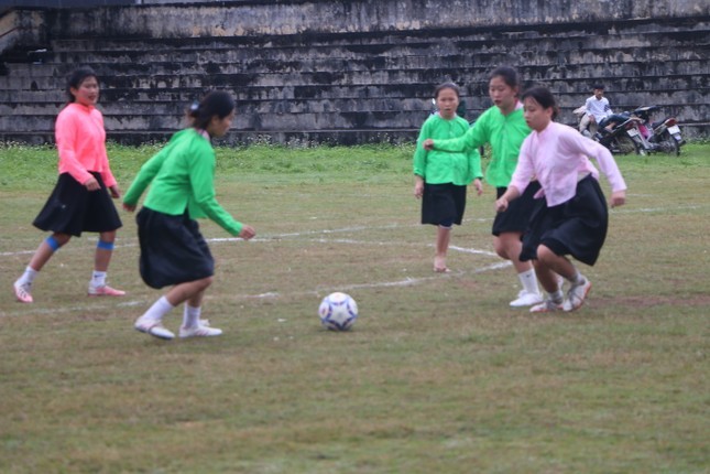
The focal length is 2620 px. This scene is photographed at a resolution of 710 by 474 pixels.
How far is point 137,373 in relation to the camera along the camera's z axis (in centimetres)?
1331

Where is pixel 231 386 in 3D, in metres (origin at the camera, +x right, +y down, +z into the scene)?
(-0.59, 0.72, 12.59)

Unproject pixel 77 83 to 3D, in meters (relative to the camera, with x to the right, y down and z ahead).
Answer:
(-2.03, -1.12, 19.20)

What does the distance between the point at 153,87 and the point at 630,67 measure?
10.6 metres

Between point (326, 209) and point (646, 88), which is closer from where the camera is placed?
point (326, 209)

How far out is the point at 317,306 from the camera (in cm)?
1745

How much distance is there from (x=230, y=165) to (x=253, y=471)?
3726 centimetres

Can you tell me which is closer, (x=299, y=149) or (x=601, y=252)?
(x=601, y=252)

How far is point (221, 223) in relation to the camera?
1495cm

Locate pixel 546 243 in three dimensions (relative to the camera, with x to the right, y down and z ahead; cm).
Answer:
(119, 4, 1634)

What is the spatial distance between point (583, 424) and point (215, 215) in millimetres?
4352

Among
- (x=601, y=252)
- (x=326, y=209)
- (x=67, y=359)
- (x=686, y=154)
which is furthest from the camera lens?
(x=686, y=154)

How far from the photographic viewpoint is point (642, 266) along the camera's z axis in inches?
831

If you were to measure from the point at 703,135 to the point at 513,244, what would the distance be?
32.9 m

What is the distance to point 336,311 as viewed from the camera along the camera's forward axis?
15.4 m

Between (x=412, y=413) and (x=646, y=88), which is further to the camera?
(x=646, y=88)

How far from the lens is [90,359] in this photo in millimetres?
14023

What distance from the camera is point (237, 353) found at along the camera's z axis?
14.3m

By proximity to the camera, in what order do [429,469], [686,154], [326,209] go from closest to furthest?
1. [429,469]
2. [326,209]
3. [686,154]

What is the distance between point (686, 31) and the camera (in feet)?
172

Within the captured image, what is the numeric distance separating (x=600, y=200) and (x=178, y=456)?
22.7 feet

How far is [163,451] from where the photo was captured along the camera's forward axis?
1030 cm

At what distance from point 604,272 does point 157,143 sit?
3398 cm
